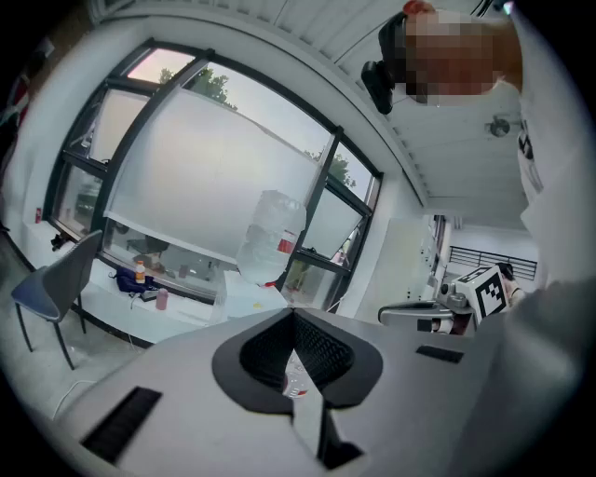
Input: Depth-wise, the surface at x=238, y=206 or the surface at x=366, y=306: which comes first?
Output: The surface at x=238, y=206.
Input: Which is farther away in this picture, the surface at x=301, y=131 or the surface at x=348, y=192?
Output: The surface at x=348, y=192.
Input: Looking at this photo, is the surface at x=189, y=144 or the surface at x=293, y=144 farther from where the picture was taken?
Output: The surface at x=293, y=144.
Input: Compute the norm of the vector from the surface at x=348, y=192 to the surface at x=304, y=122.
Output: Roughly 2.9 ft.
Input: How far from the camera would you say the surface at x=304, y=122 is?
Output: Roughly 4.0 ft.
